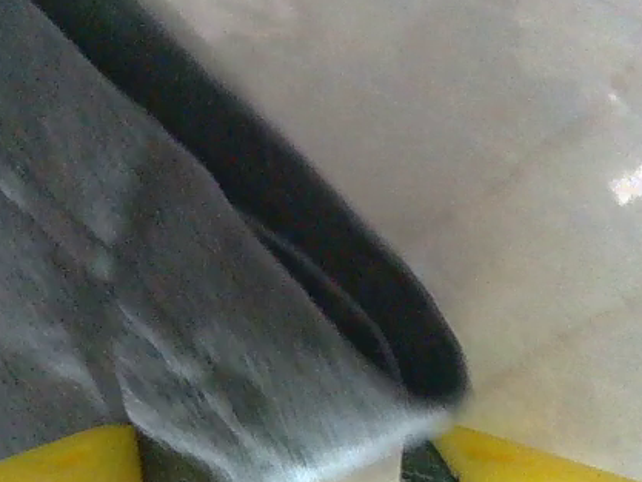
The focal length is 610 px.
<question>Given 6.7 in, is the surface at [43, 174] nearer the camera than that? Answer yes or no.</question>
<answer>Yes</answer>
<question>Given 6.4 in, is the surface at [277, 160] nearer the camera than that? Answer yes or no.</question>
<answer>Yes</answer>
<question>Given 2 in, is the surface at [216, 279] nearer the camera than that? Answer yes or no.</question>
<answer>No</answer>
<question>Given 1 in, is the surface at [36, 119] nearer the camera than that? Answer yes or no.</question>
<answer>No</answer>
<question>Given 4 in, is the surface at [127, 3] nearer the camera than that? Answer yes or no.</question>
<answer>Yes</answer>
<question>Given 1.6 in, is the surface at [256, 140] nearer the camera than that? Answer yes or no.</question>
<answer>No</answer>
